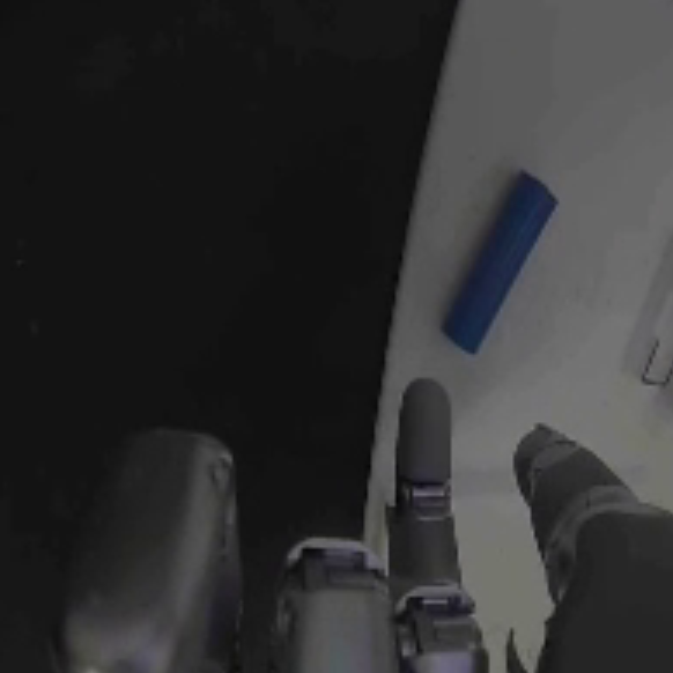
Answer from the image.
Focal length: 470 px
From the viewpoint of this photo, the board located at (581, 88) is one hundred forty-eight millimetres away.
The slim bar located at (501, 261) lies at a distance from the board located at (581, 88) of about sixty millimetres.
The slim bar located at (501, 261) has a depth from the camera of one hundred fifty-two millimetres.
